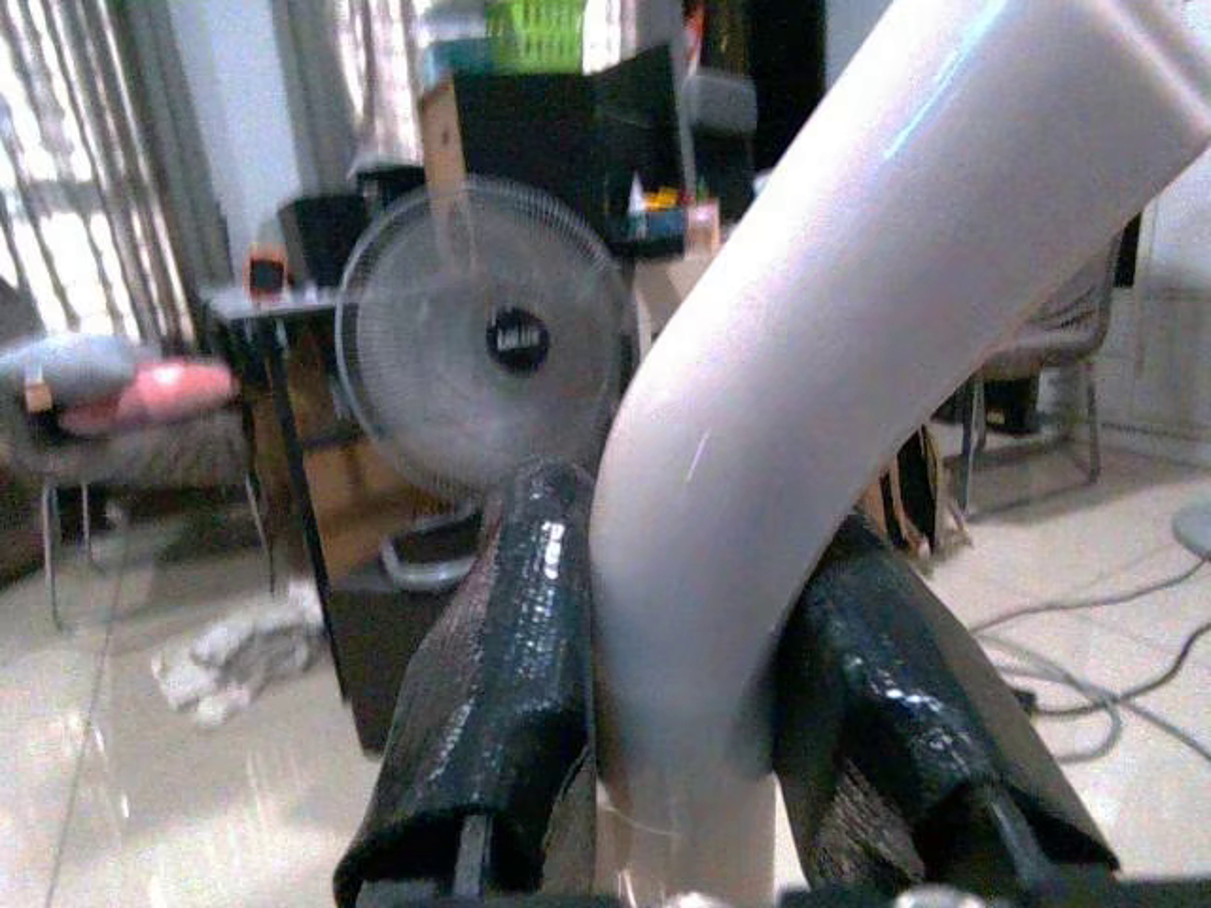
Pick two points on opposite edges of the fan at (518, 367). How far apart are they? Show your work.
Physical span ≈ 39.2 cm
Opposite edges: (353, 406), (633, 341)
Span in the image = sqrt((633 - 353)^2 + (406 - 341)^2) = 287 px
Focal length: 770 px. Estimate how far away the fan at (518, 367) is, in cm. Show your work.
Depth = focal length * physical span / span in the image = 770 * 39.2 / 287 = 105.2 cm
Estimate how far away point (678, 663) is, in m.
0.068
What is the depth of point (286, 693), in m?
1.249
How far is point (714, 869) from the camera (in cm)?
8.0
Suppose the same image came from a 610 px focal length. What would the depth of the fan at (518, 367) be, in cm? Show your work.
Depth = focal length * physical span / span in the image = 610 * 39.2 / 287 = 83.3 cm
